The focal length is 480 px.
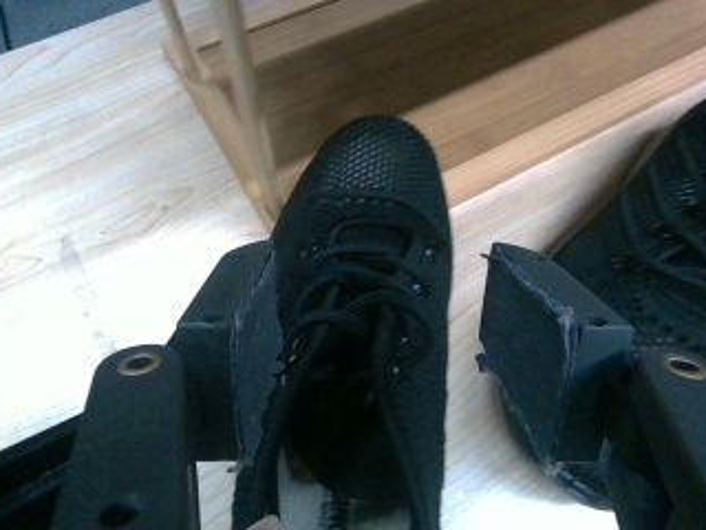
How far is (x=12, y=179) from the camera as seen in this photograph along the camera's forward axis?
1.004ft

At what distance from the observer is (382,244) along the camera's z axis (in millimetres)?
199

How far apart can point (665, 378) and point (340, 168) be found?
0.179m

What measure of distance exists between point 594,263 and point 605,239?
0.047 ft

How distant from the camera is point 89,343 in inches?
10.12

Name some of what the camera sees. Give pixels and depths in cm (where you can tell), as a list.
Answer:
- worktop [36, 221]: 29.2 cm
- black lace-up shoe [362, 321]

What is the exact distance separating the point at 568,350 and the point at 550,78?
0.329 m

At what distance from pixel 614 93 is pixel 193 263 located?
12.21 inches

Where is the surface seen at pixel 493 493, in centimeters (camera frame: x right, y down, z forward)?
(6.7, 10.9, 23.0)

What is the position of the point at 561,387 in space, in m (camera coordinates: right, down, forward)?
(0.033, 0.020, 0.077)

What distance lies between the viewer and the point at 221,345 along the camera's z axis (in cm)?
7.3

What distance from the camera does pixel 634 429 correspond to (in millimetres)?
69

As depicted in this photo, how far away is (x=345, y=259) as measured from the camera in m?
0.193

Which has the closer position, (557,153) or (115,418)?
(115,418)

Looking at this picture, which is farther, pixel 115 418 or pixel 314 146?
pixel 314 146

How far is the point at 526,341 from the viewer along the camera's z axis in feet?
0.289

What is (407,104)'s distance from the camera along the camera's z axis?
0.335 meters

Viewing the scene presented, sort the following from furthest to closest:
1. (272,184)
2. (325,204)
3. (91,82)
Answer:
(91,82)
(272,184)
(325,204)
